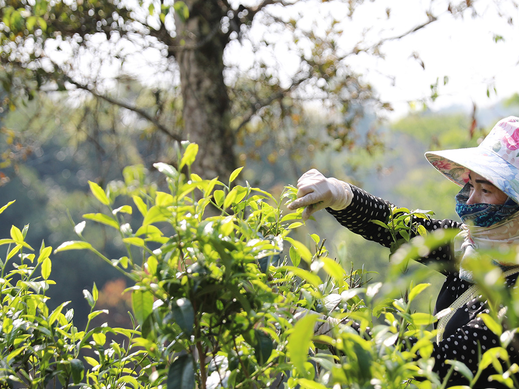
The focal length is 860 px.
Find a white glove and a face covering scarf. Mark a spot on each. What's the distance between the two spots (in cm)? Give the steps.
White glove: at (320, 193), depth: about 194.4 cm
Face covering scarf: at (506, 232), depth: about 194.0 cm
Difference in the image plane: about 42.7 cm
Depth difference = 194.4 - 194.0 = 0.4 cm
Distance = sqrt(difference in the image plane^2 + depth difference^2) = sqrt(42.7^2 + 0.4^2) = 42.7 cm
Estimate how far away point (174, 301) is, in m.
1.326
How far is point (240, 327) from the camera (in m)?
1.398
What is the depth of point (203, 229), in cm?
132.8
